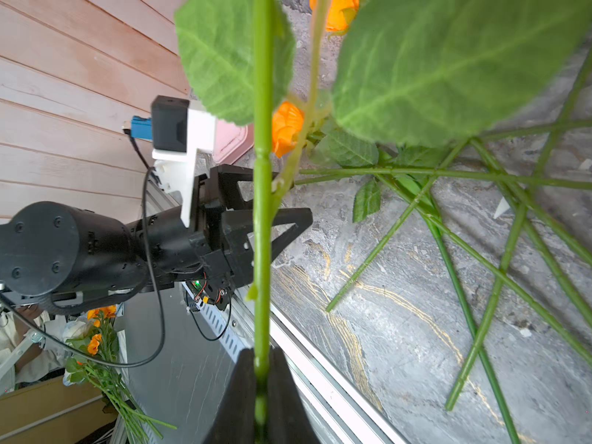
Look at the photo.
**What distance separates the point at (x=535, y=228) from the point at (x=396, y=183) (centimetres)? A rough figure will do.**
Approx. 11 centimetres

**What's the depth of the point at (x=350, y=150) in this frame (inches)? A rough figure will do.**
Approx. 11 inches

